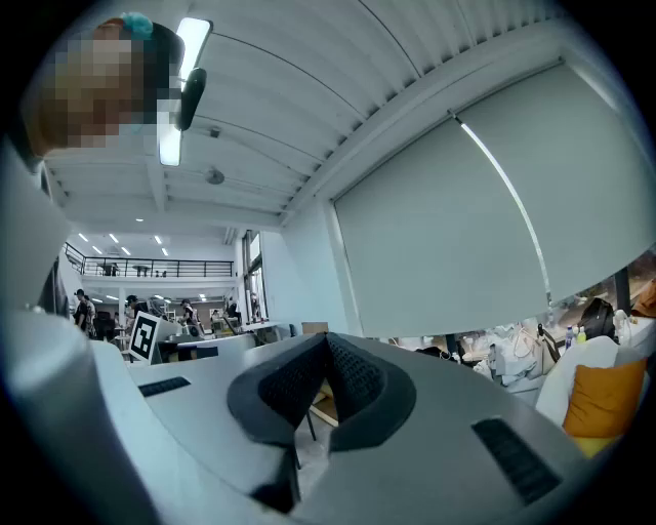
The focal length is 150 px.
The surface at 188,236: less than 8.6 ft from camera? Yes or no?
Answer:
no
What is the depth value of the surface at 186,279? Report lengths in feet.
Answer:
around 15.3 ft
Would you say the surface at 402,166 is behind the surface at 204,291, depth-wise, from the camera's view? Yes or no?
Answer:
no
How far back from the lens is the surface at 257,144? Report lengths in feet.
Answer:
around 4.3 ft
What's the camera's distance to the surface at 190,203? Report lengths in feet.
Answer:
around 5.7 ft
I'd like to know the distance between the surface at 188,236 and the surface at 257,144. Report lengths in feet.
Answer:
around 19.4 ft
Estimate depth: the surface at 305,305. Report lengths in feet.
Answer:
around 6.9 ft
